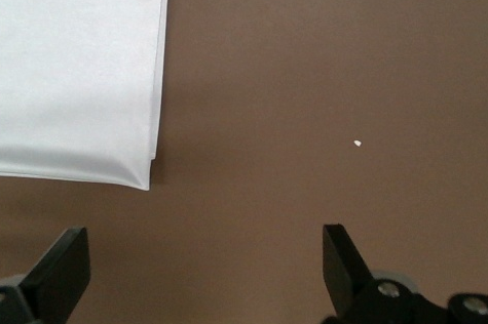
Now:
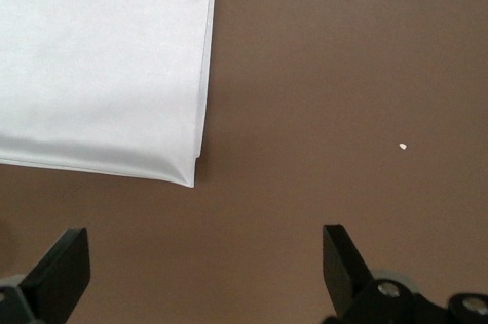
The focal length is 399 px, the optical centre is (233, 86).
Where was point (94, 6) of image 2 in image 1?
[40, 4]
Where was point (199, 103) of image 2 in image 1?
[154, 103]
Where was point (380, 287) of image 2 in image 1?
on the gripper
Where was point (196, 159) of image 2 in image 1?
[152, 161]
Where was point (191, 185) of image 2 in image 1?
[146, 188]
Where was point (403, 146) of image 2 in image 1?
[357, 143]
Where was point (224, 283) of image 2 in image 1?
[182, 287]
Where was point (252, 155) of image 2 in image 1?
[208, 156]
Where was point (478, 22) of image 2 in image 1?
[427, 20]
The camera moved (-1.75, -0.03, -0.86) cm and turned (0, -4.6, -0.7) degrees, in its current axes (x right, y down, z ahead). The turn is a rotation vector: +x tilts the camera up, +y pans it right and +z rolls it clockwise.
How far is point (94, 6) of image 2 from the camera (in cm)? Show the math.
Match in image 1: (40, 4)
Lens distortion: small
With the camera's turn undone = (40, 4) rotated by (0, 4.6, 0.7) degrees = (79, 5)
Shift in x = 79 − 94 = -15 px
Pixels from centre = 79 − 233 = -154 px
Depth = (focal length × move right − pixels from centre × move ahead) ÷ shift = (399 × (-1.75) − (-154) × (-0.86)) ÷ (-15) = (-698.25 − 132.44) ÷ (-15) = -830.69 ÷ (-15) = 55.4 cm
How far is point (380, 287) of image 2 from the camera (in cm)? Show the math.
Match in image 1: it moves with the camera, so can't triangulate
Estimated depth ≈ 10.5 cm
